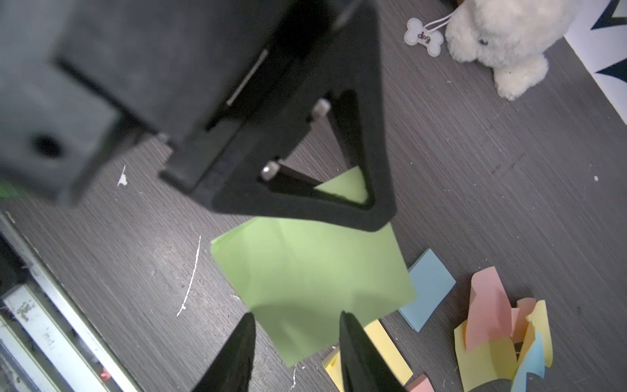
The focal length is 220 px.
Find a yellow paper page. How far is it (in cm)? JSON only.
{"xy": [488, 364], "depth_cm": 26.1}
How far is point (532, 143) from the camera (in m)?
0.308
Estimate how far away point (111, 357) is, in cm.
21.4
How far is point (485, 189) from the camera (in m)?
0.290
